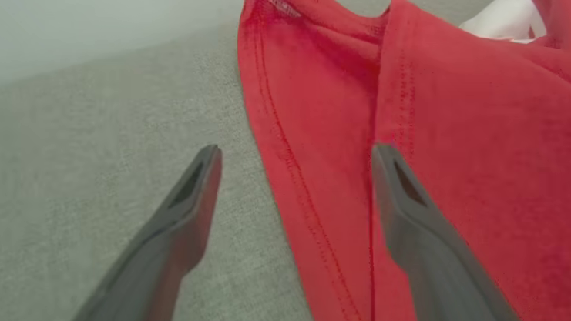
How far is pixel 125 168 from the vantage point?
0.198 metres

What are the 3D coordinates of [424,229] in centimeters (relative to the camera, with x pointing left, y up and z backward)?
(-2.9, -1.4, -7.7)

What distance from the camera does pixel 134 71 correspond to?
26.5 cm

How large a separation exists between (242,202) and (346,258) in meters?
0.057

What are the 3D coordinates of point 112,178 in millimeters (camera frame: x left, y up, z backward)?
(90, -10, -194)

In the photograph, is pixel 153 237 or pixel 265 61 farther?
pixel 265 61

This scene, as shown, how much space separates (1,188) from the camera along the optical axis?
0.191 meters

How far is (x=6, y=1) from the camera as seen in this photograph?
13.67 inches

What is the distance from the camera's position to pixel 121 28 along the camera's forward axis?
41.0cm

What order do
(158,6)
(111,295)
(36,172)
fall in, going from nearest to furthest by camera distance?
(111,295) < (36,172) < (158,6)

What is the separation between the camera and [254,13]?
10.20 inches

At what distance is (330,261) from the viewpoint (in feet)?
0.527

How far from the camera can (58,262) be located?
164mm

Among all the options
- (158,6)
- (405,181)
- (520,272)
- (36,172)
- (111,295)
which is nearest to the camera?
(111,295)

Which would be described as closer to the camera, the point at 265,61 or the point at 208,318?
the point at 208,318

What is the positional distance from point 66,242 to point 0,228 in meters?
0.036

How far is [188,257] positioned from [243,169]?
11.3cm

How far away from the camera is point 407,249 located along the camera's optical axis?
0.081m

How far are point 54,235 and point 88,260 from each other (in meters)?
0.024

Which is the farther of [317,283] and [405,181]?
[317,283]

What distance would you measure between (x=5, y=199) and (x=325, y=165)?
6.44 inches

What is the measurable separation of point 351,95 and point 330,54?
3.6 centimetres

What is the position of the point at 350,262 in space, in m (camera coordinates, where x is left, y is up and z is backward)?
(-0.028, -0.043, -0.160)
